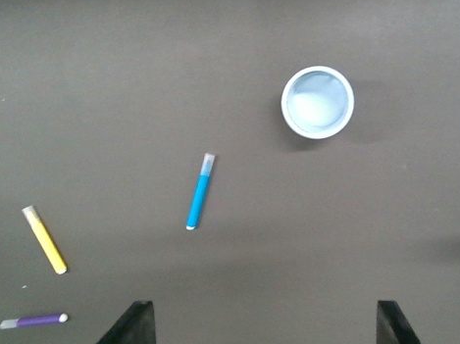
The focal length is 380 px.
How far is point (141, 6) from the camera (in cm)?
57.1
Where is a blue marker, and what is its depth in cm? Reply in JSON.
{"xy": [207, 165], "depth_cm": 61.1}
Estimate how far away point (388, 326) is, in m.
0.128
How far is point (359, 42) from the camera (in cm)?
55.1
